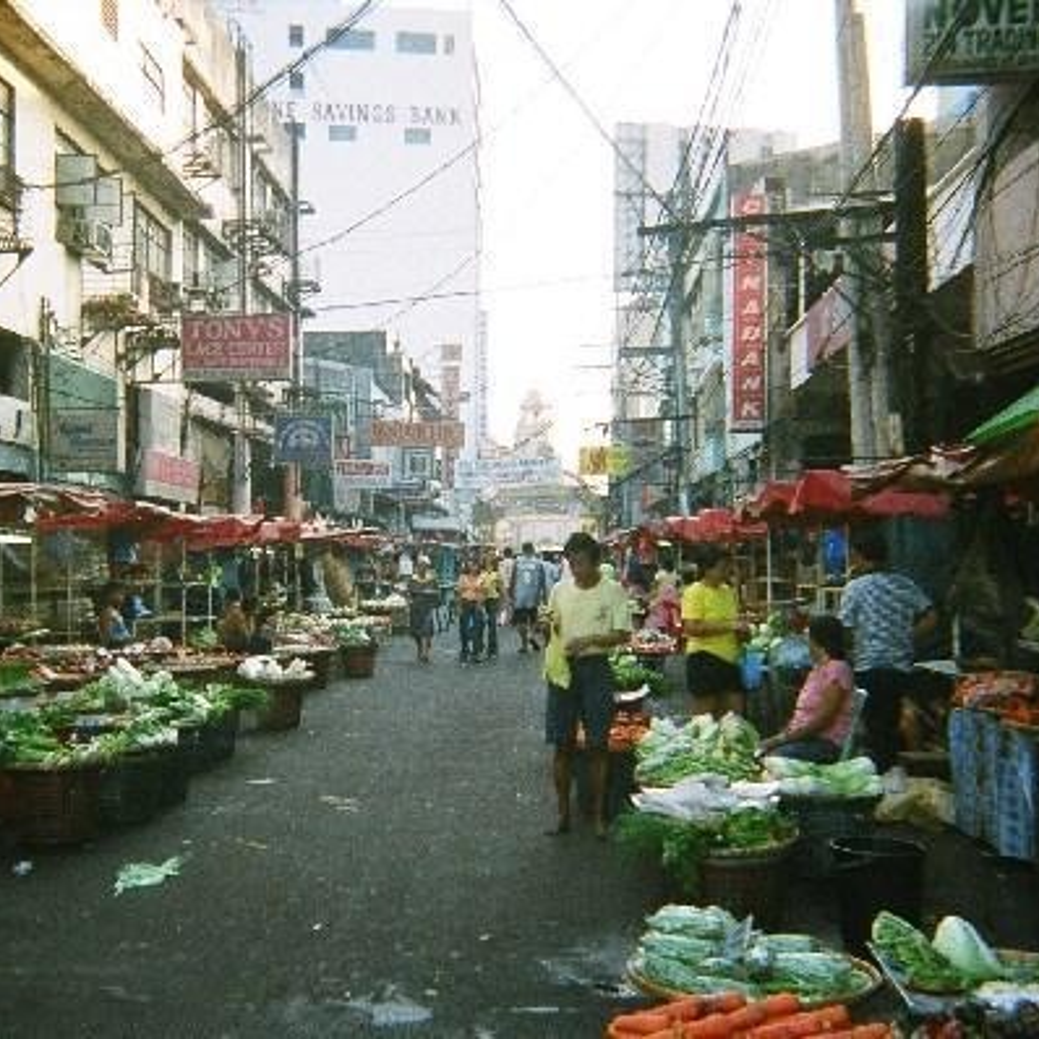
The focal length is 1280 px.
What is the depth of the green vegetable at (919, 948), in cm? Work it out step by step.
Opposite edges: (879, 912), (953, 993)
True size ≈ 36.8 cm
Size in the image = √((953 - 879)² + (993 - 912)²) = 110 px
Depth = focal length × true size / size in the image = 1280 × 36.8 / 110 = 428.2 cm
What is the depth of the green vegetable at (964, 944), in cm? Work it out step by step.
Opposite edges: (939, 920), (1000, 979)
True size ≈ 27.8 cm
Size in the image = √((1000 - 939)² + (979 - 920)²) = 85 px
Depth = focal length × true size / size in the image = 1280 × 27.8 / 85 = 418.6 cm
